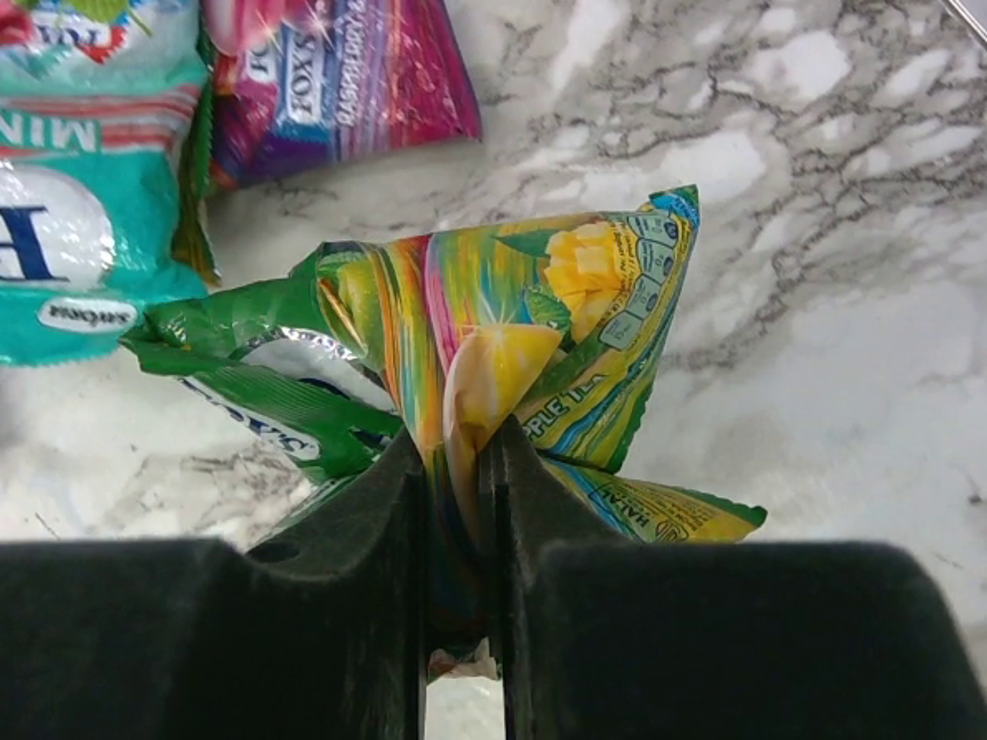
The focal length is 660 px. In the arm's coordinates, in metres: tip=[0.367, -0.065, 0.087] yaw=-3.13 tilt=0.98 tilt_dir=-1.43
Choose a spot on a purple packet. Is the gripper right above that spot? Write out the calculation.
Purple packet: pixel (334, 52)
Going straight down, the gripper lands at: (507, 417)
Gap right in the image ~ -0.047 m
Gap up in the image ~ 0.111 m
Image right, in the arm's axes = (cos(yaw), sin(yaw)) = (cos(-3.13), sin(-3.13)) = (-1.000, -0.012)
Image up, in the arm's axes = (-sin(yaw), cos(yaw)) = (0.012, -1.000)
Move = gap right * image right + gap up * image up = -0.047 * (-1.000, -0.012) + 0.111 * (0.012, -1.000) = (0.048, -0.110) m
New position = tip + move = (0.367, -0.065) + (0.048, -0.110) = (0.415, -0.175) m
Length of the move = sqrt(0.048**2 + (-0.110)**2) = 0.120 m
Lined up (within 0.02 m)? 0.120 >= 0.02, so no
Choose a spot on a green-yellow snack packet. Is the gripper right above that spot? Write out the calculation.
Green-yellow snack packet: pixel (531, 319)
Going straight down, the gripper lands at: (507, 417)
Gap right in the image ~ 0.018 m
Gap up in the image ~ 0.021 m
Image right, in the arm's axes = (cos(yaw), sin(yaw)) = (cos(-3.13), sin(-3.13)) = (-1.000, -0.012)
Image up, in the arm's axes = (-sin(yaw), cos(yaw)) = (0.012, -1.000)
Move = gap right * image right + gap up * image up = 0.018 * (-1.000, -0.012) + 0.021 * (0.012, -1.000) = (-0.018, -0.021) m
New position = tip + move = (0.367, -0.065) + (-0.018, -0.021) = (0.349, -0.086) m
Length of the move = sqrt((-0.018)**2 + (-0.021)**2) = 0.028 m
Lined up (within 0.02 m)? 0.028 >= 0.02, so no
